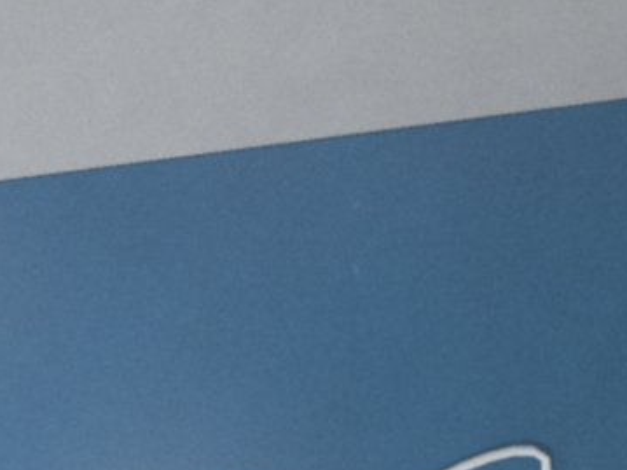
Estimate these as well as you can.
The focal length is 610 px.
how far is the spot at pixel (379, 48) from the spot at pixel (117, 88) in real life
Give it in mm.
446 mm.
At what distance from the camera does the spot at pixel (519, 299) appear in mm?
271 mm.
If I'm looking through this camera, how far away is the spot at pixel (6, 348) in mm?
271 mm.
